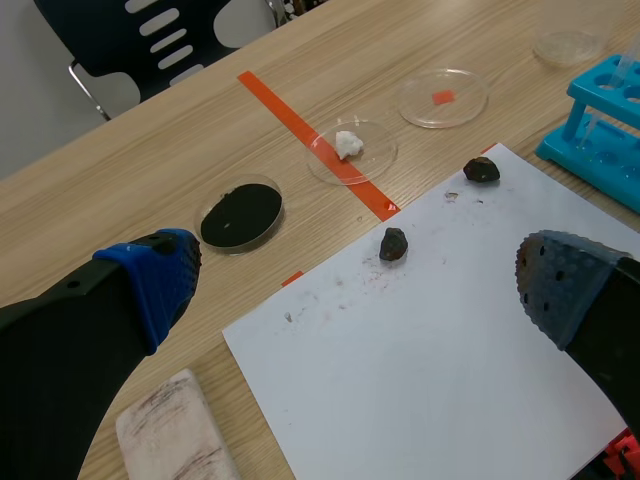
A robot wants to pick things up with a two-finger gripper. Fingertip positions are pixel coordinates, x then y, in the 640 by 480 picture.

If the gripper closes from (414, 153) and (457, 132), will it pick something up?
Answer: No

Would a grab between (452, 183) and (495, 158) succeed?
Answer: Yes

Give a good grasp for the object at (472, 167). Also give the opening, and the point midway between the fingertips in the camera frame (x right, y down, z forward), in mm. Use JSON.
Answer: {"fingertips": [[463, 154], [500, 199]], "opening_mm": 60, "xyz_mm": [137, -62, 341]}

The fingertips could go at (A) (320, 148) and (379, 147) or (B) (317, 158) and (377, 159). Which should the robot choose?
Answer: A

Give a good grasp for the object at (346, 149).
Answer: [[328, 151], [373, 143]]

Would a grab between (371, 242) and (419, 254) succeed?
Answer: Yes

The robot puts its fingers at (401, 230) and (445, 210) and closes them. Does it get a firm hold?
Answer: No

